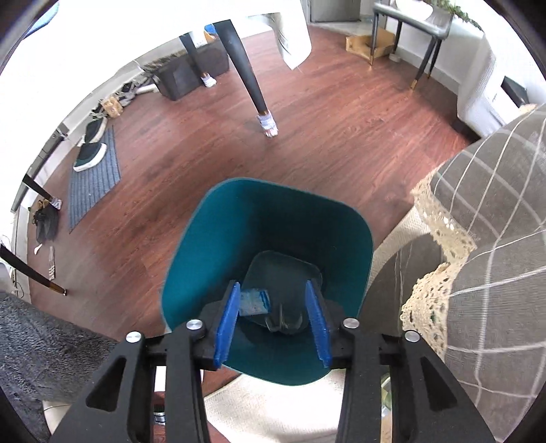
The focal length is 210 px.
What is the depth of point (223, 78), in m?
0.853
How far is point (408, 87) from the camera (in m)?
0.759
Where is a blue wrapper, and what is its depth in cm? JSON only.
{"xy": [254, 302], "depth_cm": 45.7}
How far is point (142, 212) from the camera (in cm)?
60.9
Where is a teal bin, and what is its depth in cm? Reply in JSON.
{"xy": [218, 218], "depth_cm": 30.6}
